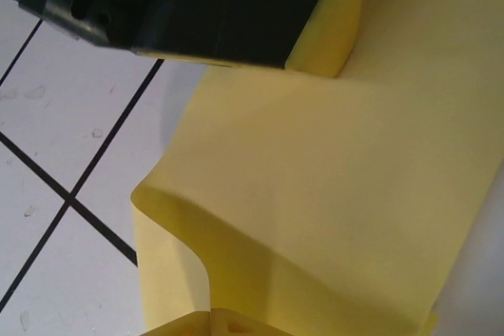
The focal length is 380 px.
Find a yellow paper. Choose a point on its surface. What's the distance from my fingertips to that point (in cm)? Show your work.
Where the fingertips would meet: at (209, 331), depth: about 9.3 cm
Yellow paper: at (322, 197), depth: about 11.4 cm
Ahead = object depth - fingertip depth = 11.4 - 9.3 = 2.1 cm
Right of the fingertips: about 3.5 cm
Down from the fingertips: about -3.3 cm
Straight-line distance = sqrt(ahead^2 + right^2 + down^2) = sqrt(2.1^2 + 3.5^2 + (-3.3)^2) = 5.2 cm
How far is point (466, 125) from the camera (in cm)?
10.2
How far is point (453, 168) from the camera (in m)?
0.10
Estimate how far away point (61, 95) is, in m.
0.19
